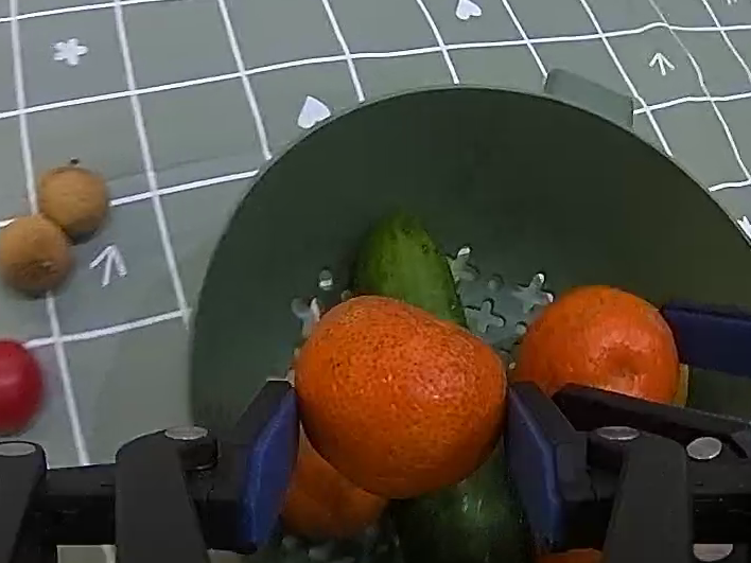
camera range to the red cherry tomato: 0.22 m.
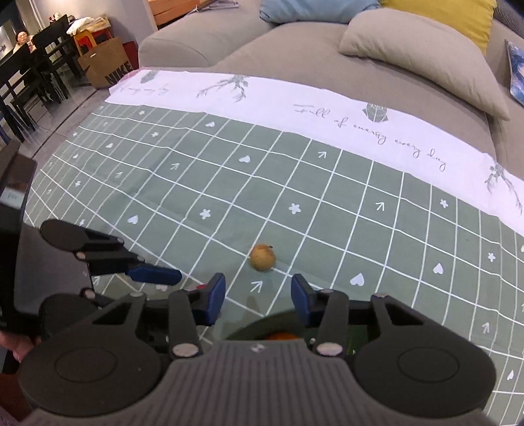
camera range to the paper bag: 1.23 m.
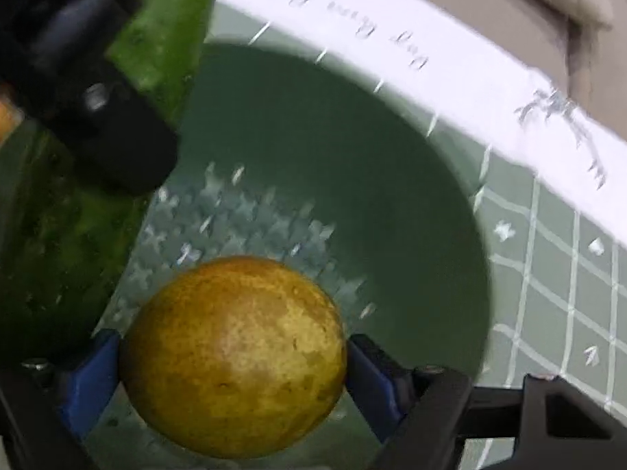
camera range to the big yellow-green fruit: 0.11 m.
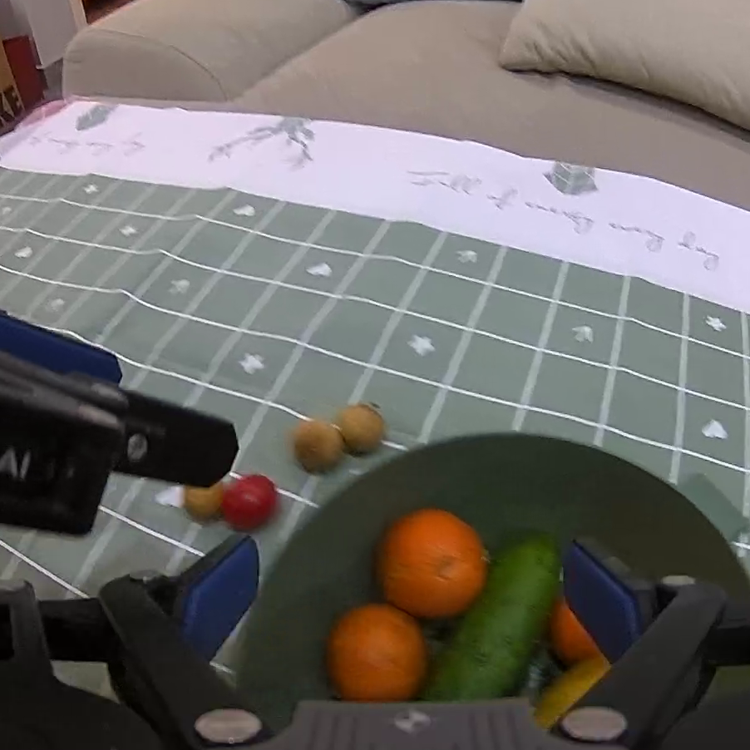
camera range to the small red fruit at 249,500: 0.30 m.
